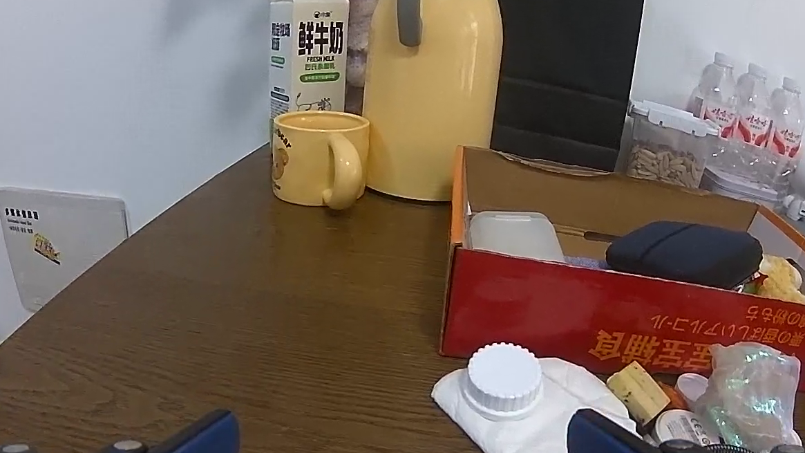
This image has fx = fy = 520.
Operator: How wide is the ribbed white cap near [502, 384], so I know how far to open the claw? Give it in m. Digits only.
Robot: 0.039
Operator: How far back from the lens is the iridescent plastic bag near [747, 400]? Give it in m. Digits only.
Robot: 0.211
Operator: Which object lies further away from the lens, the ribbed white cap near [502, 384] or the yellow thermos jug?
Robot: yellow thermos jug
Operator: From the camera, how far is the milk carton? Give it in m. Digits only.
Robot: 0.508
